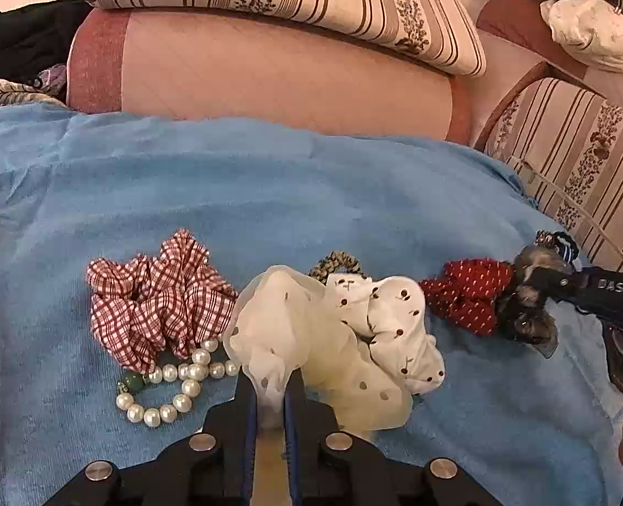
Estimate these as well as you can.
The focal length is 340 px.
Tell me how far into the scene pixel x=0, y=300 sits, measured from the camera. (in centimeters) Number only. 14
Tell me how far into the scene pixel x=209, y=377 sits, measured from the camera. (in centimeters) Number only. 17
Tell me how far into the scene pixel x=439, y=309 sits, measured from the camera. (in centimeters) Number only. 26
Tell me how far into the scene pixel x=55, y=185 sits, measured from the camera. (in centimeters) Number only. 24
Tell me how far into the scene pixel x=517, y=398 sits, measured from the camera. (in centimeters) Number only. 22
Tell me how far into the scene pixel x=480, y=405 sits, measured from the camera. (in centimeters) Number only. 21
